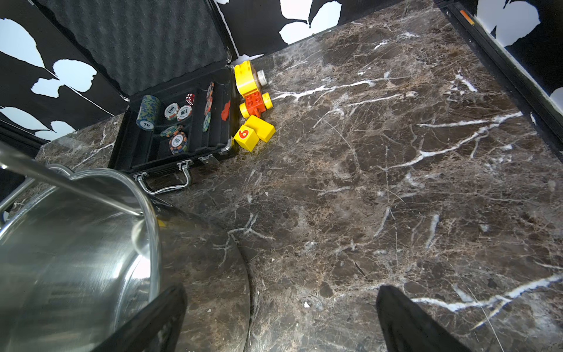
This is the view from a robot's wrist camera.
As the crow flies, the pot at (76, 259) to pixel (68, 302) is 5.2cm.
The estimated depth of the pot at (76, 259) from the camera is 26.2cm.
Measured point to point, pixel (271, 282) and pixel (320, 201) are 12.5cm apart.
The depth of pixel (417, 157) is 27.4cm.
